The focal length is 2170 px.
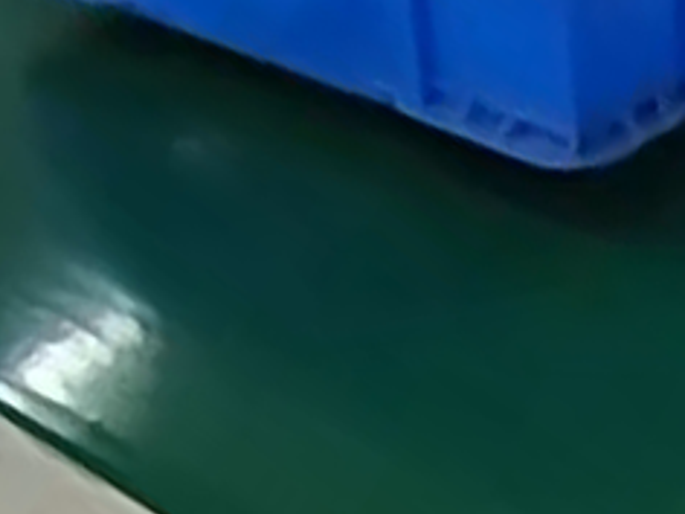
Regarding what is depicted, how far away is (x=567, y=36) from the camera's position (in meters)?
0.806

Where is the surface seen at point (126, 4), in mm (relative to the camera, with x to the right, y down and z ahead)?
(-100, -117, 1011)

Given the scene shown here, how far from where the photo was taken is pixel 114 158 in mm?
1139

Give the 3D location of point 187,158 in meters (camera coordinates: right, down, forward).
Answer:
(-0.077, -0.049, 1.086)

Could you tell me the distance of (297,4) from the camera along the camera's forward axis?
94.8 cm

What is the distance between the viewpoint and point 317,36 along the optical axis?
942mm

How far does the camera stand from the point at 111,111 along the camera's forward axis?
110.6 cm

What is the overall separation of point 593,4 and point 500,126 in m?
0.074

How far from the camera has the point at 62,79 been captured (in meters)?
1.113

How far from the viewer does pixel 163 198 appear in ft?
3.699

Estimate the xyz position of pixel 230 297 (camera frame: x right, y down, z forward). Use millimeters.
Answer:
(-58, 21, 1146)

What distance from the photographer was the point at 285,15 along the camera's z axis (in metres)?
0.959

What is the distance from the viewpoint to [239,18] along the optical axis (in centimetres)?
97.3
